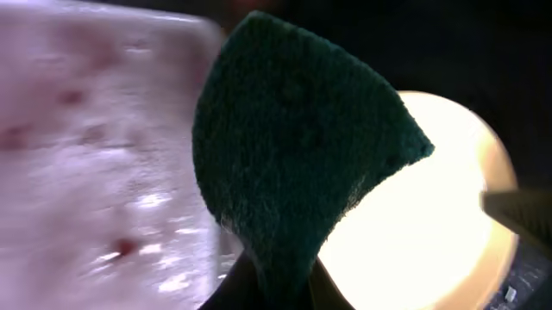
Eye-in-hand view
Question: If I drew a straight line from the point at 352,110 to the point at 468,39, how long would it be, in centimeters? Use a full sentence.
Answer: The direct distance between the point at 352,110 and the point at 468,39 works out to 21.0 centimeters.

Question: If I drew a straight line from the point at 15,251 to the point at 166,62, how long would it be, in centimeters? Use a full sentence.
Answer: The direct distance between the point at 15,251 and the point at 166,62 works out to 14.2 centimeters.

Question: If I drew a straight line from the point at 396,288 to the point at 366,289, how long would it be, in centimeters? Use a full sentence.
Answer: The direct distance between the point at 396,288 and the point at 366,289 works out to 2.6 centimeters.

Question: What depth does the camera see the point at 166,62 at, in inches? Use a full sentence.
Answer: Relative to the camera, the point at 166,62 sits at a depth of 6.7 inches.

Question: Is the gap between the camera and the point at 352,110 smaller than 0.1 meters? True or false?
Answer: true

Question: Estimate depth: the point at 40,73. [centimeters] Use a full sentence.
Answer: The distance from the camera to the point at 40,73 is 15.8 centimeters.

